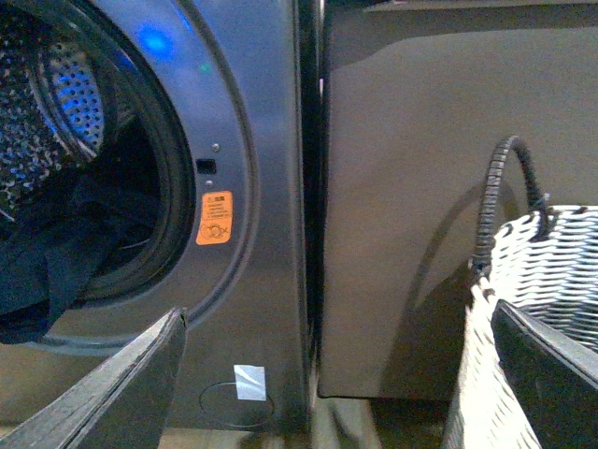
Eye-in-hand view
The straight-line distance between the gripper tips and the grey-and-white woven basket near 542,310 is 15.6 inches.
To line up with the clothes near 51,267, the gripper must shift left.
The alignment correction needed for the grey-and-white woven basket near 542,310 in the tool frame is 10.0 inches right and 8.1 inches down.
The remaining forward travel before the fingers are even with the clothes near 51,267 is 9.7 inches.
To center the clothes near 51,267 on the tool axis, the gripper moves 10.9 inches left and 6.5 inches down.
